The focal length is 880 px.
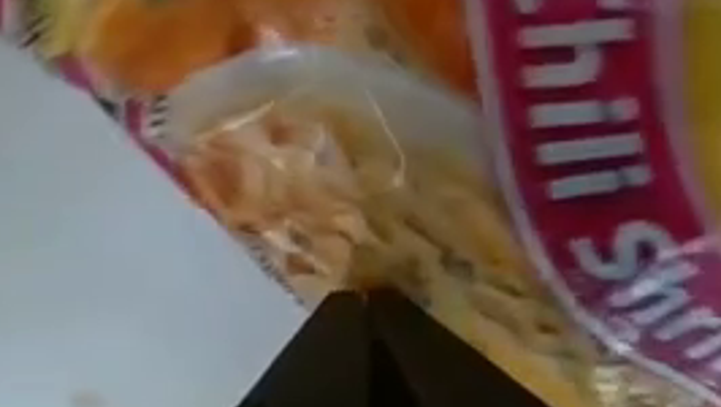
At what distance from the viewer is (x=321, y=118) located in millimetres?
92

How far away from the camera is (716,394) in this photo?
4.03 inches

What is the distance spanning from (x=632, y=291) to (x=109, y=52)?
6.1 cm

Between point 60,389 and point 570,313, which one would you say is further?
point 60,389

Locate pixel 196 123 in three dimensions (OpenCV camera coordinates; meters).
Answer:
(-0.018, -0.009, 0.092)

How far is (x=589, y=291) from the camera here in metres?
0.098

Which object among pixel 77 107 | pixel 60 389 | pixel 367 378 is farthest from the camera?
pixel 60 389

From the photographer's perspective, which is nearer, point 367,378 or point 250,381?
point 367,378

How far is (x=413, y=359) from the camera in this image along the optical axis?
0.085 metres

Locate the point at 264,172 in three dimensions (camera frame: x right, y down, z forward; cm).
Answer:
(-1.1, -0.3, 9.5)

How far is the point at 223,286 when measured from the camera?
0.166 metres

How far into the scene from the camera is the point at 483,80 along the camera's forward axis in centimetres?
9.0

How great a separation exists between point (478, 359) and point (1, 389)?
0.411 ft

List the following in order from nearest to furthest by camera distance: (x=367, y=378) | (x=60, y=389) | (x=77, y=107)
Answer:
1. (x=367, y=378)
2. (x=77, y=107)
3. (x=60, y=389)

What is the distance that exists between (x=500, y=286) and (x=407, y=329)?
13 mm

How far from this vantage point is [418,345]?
0.291 ft

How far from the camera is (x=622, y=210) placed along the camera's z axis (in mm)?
94

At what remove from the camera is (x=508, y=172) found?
93 mm

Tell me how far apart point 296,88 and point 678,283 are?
46mm

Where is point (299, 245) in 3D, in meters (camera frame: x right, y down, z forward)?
(-0.007, 0.005, 0.101)

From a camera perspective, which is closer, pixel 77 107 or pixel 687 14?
pixel 687 14

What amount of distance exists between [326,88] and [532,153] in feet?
0.073

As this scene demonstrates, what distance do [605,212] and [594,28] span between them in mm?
20
